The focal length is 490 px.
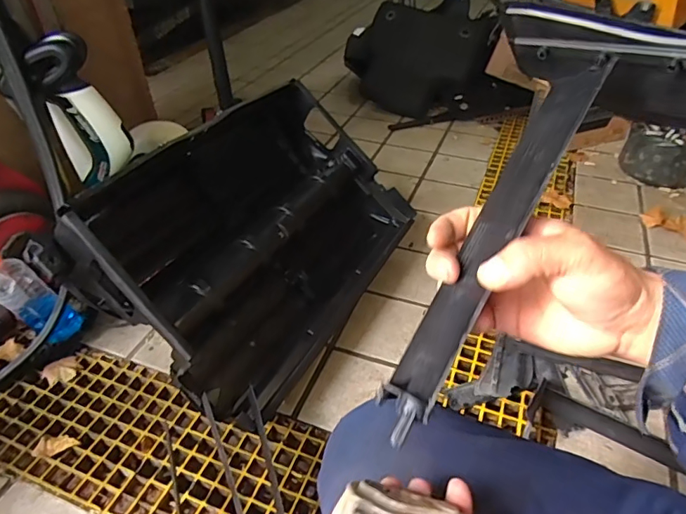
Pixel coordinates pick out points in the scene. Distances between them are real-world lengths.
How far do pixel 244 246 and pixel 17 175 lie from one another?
0.66m

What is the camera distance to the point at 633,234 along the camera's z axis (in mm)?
1528

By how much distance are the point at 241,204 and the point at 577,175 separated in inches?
50.53

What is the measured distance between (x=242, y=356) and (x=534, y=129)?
33.35 inches

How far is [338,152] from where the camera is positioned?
4.732 ft

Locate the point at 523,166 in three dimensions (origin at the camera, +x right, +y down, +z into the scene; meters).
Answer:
(0.138, -0.069, 0.375)

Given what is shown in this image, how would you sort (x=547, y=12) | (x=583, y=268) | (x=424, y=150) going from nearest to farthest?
(x=583, y=268) < (x=547, y=12) < (x=424, y=150)

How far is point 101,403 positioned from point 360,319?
0.62m

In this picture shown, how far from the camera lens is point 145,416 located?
1046 millimetres

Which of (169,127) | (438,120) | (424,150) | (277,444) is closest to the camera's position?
(277,444)

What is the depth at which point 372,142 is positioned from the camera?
2.09 meters

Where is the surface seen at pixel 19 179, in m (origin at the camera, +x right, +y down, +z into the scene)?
(-0.827, -0.198, 1.256)

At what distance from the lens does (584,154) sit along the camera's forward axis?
1962 millimetres

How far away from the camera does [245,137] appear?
4.378ft

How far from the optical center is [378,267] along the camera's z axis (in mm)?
1319

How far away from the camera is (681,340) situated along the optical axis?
1.028 feet

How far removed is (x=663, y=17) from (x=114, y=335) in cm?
217.9

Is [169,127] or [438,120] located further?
[438,120]

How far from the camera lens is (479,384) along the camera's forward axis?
1.07 m

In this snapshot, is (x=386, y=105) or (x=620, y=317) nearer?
(x=620, y=317)

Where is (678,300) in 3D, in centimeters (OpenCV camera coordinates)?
(21.3, 2.8, 31.1)

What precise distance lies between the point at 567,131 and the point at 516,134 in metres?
1.93
